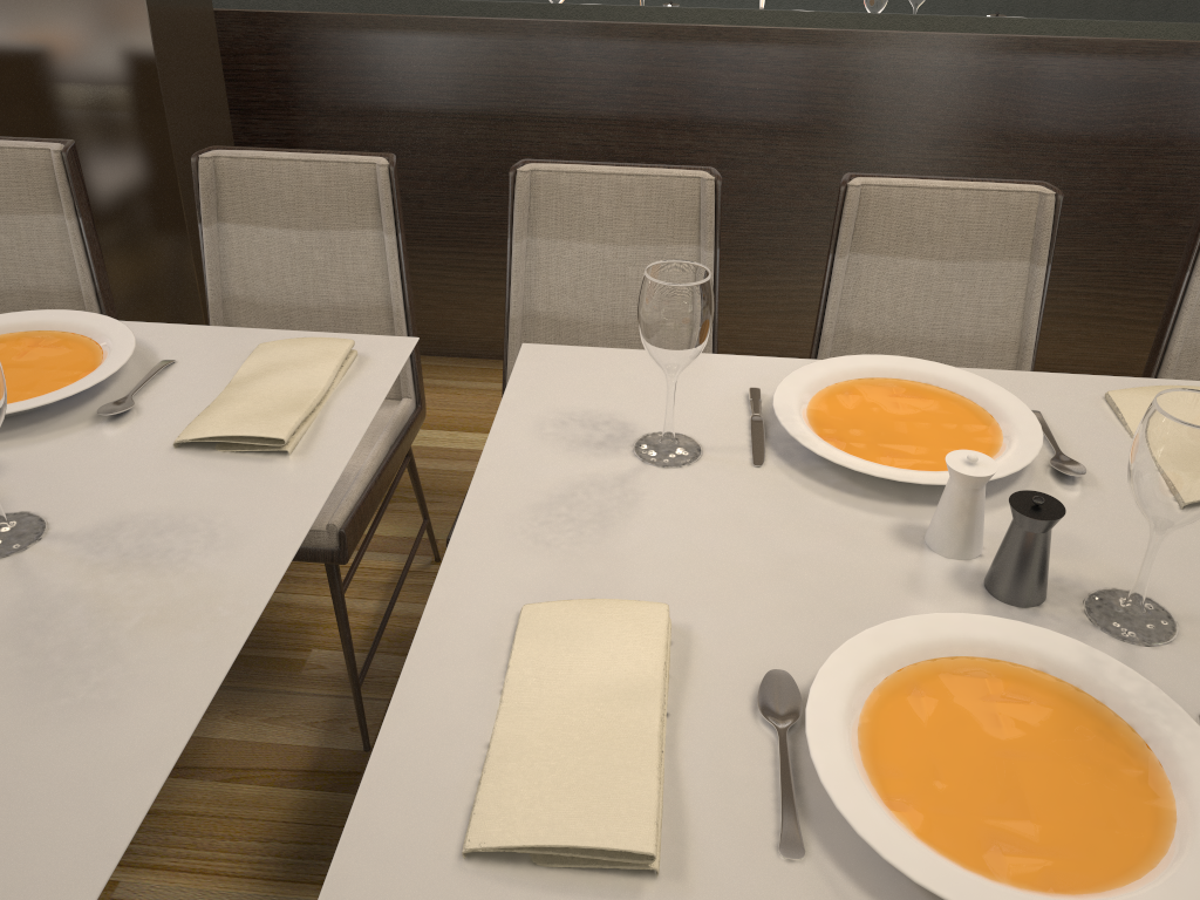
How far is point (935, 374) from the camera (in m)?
1.27
